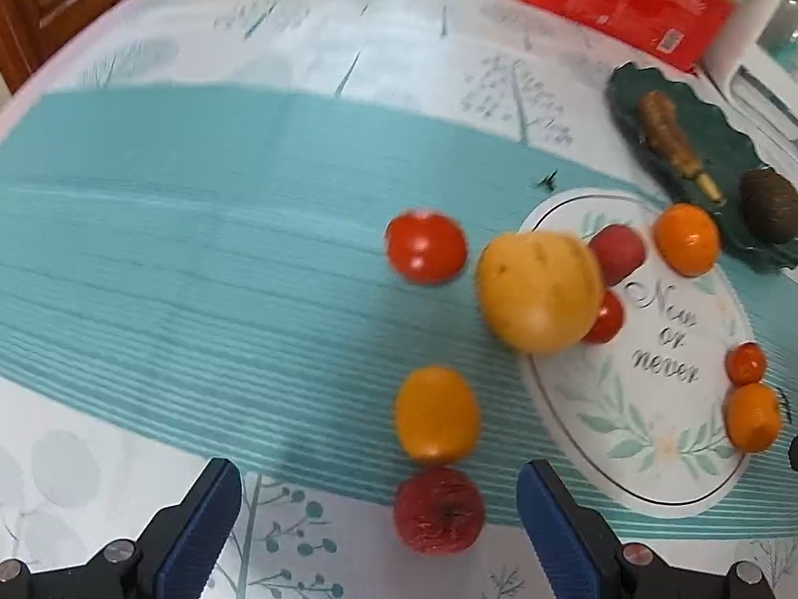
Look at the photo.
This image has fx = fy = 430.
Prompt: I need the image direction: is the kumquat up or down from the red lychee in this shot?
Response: up

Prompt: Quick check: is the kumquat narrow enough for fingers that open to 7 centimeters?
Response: yes

